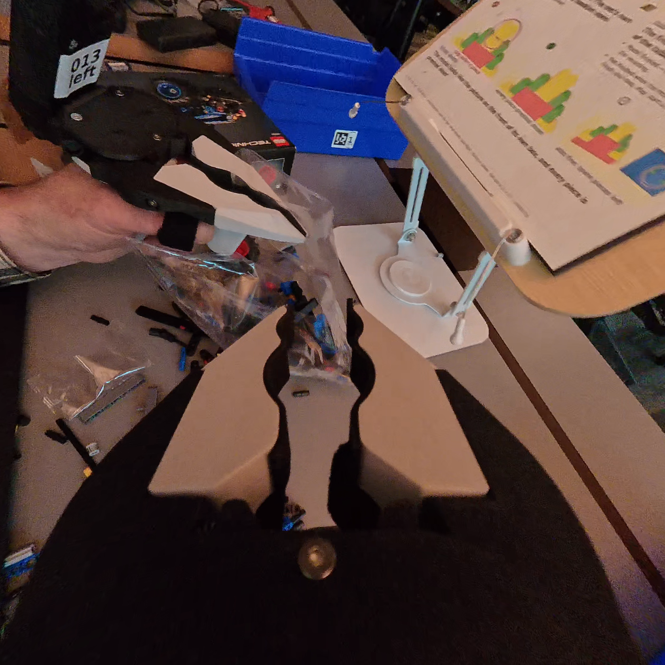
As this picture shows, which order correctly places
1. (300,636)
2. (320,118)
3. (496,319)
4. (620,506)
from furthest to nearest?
(320,118)
(496,319)
(620,506)
(300,636)

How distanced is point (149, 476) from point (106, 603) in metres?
0.023

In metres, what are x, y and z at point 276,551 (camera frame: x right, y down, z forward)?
(-0.009, 0.034, 0.049)

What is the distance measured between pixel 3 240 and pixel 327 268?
23.5cm

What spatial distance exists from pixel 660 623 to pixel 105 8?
61.6 centimetres

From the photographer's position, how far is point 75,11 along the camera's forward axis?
0.488ft

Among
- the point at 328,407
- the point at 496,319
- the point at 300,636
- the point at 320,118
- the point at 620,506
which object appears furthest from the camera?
the point at 320,118

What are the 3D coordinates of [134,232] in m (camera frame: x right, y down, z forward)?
(-0.138, -0.069, 0.218)

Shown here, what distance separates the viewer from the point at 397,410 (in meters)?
0.081

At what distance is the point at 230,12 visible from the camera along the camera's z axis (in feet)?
2.084

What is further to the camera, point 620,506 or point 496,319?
point 496,319

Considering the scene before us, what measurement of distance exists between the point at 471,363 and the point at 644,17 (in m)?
0.323

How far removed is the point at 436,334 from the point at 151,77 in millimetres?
501

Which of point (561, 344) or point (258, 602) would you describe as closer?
point (258, 602)

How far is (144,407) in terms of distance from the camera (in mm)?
273

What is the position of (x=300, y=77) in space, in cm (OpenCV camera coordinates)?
(-6.3, -49.0, 62.1)

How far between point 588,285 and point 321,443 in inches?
9.68

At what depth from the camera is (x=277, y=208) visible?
0.228 meters

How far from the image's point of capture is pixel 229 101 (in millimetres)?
437

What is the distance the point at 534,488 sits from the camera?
64 millimetres

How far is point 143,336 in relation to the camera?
0.306 meters

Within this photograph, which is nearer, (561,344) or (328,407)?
(328,407)

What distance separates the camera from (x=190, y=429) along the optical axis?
0.239ft
